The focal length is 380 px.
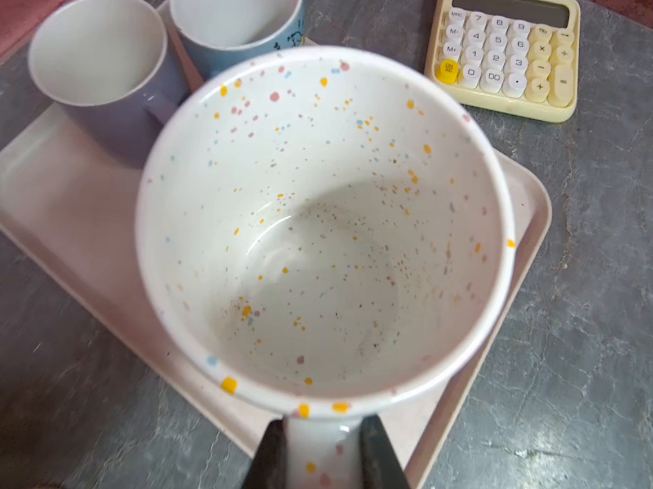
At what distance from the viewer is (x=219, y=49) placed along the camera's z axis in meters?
0.21

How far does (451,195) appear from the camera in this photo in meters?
0.11

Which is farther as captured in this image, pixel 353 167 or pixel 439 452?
pixel 439 452

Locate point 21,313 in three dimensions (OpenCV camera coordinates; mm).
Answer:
(-221, 46, 276)

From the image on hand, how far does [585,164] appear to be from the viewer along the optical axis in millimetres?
315

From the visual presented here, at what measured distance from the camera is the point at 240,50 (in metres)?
0.21

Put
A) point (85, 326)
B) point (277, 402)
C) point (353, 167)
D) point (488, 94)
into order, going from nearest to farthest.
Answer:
point (277, 402), point (353, 167), point (85, 326), point (488, 94)

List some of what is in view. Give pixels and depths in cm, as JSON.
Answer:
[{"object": "tray", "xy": [49, 202], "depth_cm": 29.6}]

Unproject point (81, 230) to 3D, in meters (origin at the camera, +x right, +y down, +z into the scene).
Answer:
(-0.188, -0.011, 0.290)

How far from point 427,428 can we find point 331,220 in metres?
0.17

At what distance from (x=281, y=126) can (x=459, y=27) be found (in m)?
0.28

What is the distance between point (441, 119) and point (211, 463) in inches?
9.58

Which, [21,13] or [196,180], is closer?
[196,180]

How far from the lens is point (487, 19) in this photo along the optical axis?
1.069ft

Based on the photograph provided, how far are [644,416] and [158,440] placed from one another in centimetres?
32.1

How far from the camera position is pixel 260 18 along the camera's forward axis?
266mm

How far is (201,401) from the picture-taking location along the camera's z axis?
0.25 meters

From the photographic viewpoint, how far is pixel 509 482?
250mm
